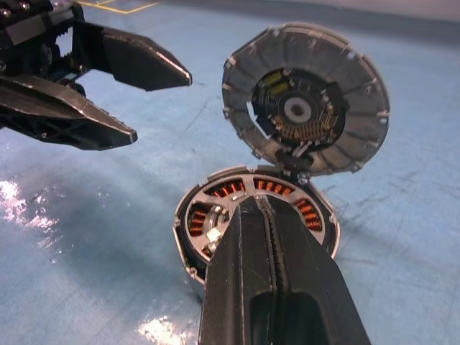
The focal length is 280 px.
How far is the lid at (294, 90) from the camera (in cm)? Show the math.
Physical size ≈ 8.8 cm
Edges: (247, 43), (366, 161)
Size in pixels = √((366 - 247)² + (161 - 43)²) = 168 px
Depth = focal length × physical size / size in pixels = 280 × 8.8 / 168 = 14.7 cm
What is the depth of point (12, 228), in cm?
20.9
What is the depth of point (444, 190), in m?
0.215
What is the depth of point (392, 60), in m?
0.428
